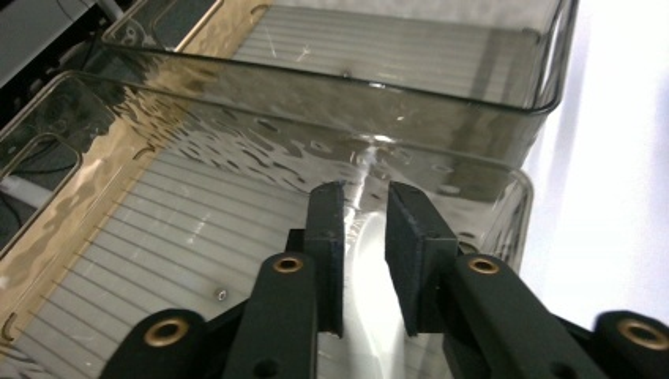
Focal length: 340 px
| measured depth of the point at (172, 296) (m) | 0.204 |
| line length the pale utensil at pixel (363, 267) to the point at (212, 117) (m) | 0.115 |
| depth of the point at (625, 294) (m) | 0.162 |
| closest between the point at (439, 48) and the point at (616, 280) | point at (616, 280) |
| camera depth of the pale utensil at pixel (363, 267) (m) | 0.188 |
